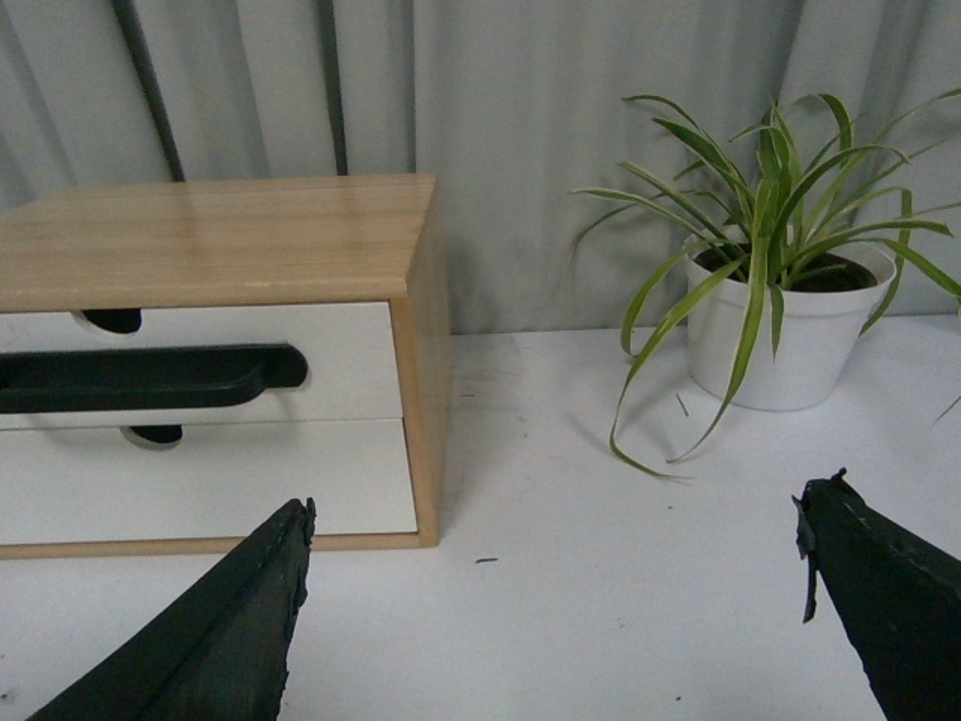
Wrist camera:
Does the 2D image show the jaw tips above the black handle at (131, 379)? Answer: No.
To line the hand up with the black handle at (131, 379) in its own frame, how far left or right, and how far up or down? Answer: 0.205 m to the left; 0.103 m down.
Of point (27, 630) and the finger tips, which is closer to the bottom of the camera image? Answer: Point (27, 630).
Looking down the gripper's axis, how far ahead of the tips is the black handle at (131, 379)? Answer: 0.209 m.
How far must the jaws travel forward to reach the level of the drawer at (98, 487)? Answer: 0.230 m.
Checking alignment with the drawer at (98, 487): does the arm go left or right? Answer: Left.
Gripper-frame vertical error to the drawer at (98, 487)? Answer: 0.201 m down.
